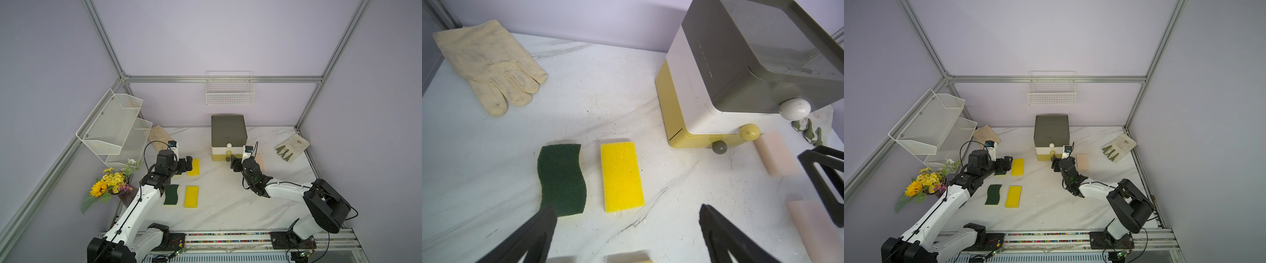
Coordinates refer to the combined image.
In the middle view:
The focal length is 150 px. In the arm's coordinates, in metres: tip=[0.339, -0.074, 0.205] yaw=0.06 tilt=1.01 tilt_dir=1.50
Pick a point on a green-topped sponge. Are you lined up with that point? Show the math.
Green-topped sponge: at (562, 179)
Going straight down, the gripper lands at: (607, 217)
Offset right in the picture: about -0.079 m
Offset up in the picture: about 0.050 m
Picture right, in the arm's axes = (cos(yaw), sin(yaw)) = (cos(0.06), sin(0.06)) = (0.998, 0.060)
Picture up, in the arm's axes = (-sin(yaw), cos(yaw)) = (-0.060, 0.998)
Move = offset right * picture right + offset up * picture up = -0.079 * (0.998, 0.060) + 0.050 * (-0.060, 0.998) = (-0.082, 0.045) m
Goal = tip + move = (0.339, -0.074) + (-0.082, 0.045) = (0.257, -0.029) m
Length of the move = sqrt((-0.082)^2 + 0.045^2) = 0.094 m
Lined up (within 0.02 m)? 0.094 >= 0.02, so no
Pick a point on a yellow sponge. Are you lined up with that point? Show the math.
Yellow sponge: at (621, 176)
Going straight down, the gripper lands at: (607, 217)
Offset right in the picture: about 0.021 m
Offset up in the picture: about 0.060 m
Picture right, in the arm's axes = (cos(yaw), sin(yaw)) = (cos(0.06), sin(0.06)) = (0.998, 0.060)
Picture up, in the arm's axes = (-sin(yaw), cos(yaw)) = (-0.060, 0.998)
Move = offset right * picture right + offset up * picture up = 0.021 * (0.998, 0.060) + 0.060 * (-0.060, 0.998) = (0.017, 0.061) m
Goal = tip + move = (0.339, -0.074) + (0.017, 0.061) = (0.356, -0.013) m
Length of the move = sqrt(0.017^2 + 0.061^2) = 0.063 m
Lined up (within 0.02 m)? 0.063 >= 0.02, so no
